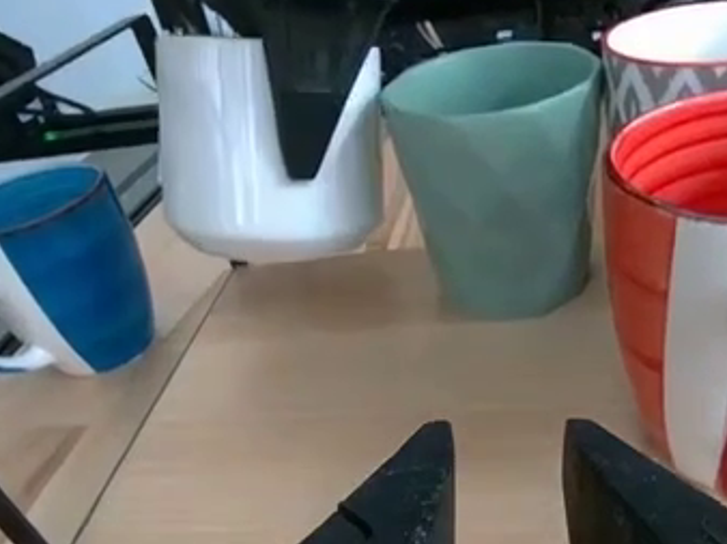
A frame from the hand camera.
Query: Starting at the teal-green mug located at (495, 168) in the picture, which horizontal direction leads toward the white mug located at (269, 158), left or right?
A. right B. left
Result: B
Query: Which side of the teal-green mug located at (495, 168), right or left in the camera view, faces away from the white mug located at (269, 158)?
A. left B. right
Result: B
